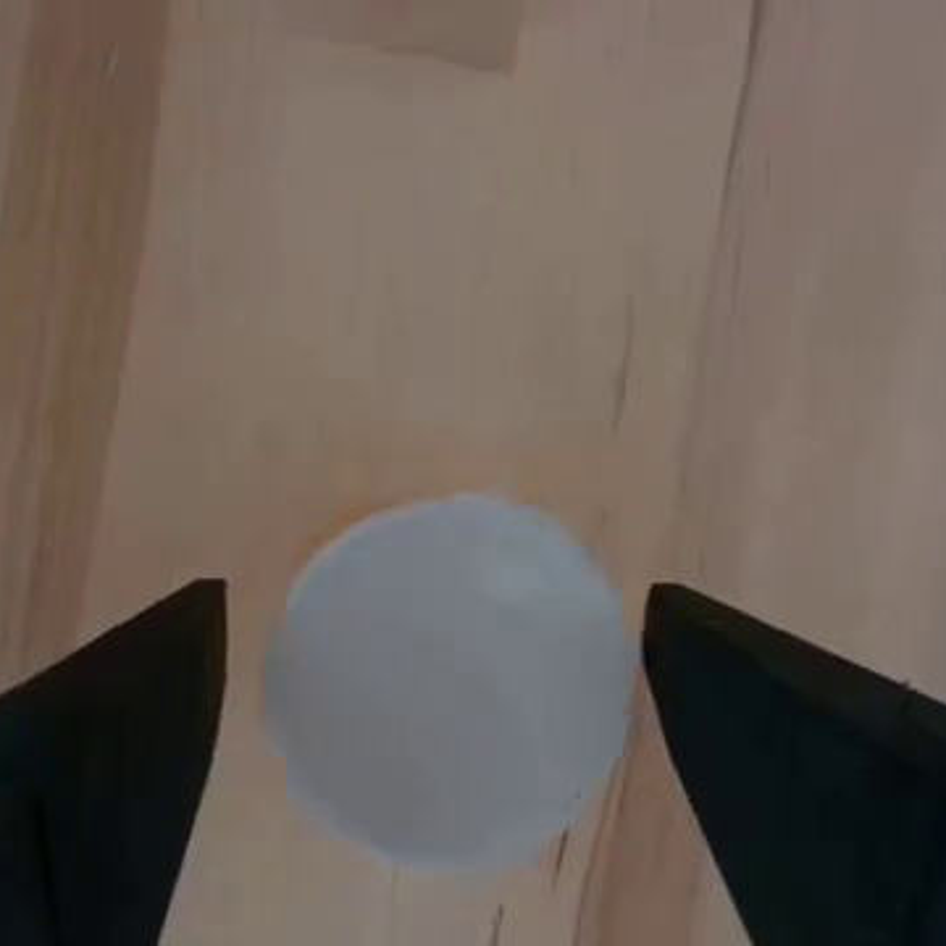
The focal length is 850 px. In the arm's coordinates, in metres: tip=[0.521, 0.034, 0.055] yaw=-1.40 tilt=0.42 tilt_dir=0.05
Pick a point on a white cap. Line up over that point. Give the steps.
White cap: pixel (448, 681)
Where the gripper would land: (454, 629)
Error right in the image ≈ -0.002 m
Error up in the image ≈ -0.006 m
Image right, in the arm's axes = (cos(yaw), sin(yaw)) = (cos(-1.40), sin(-1.40)) = (0.170, -0.985)
Image up, in the arm's axes = (-sin(yaw), cos(yaw)) = (0.985, 0.170)
Move = error right * image right + error up * image up = -0.002 * (0.170, -0.985) + (-0.006) * (0.985, 0.170) = (-0.006, 0.001) m
New position = tip + move = (0.521, 0.034) + (-0.006, 0.001) = (0.515, 0.035) m
Distance to move = sqrt((-0.006)^2 + 0.001^2) = 0.006 m
Lined up already (within 0.02 m)? 0.006 < 0.02, so yes
